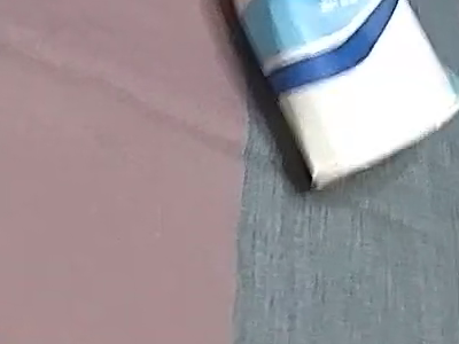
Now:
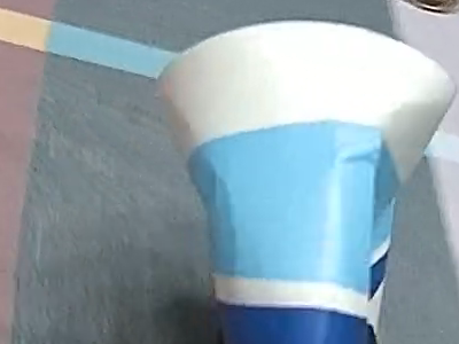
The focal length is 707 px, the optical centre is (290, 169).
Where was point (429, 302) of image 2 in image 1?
out of view
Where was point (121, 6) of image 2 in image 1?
out of view
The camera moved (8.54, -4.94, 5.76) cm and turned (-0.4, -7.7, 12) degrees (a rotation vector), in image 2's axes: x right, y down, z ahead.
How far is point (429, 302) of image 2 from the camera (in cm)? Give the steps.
Match in image 1: out of view, so can't triangulate
Depth by eye ≈ 23.9 cm
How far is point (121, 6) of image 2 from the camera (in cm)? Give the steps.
Match in image 1: out of view, so can't triangulate
Depth by eye ≈ 25.3 cm
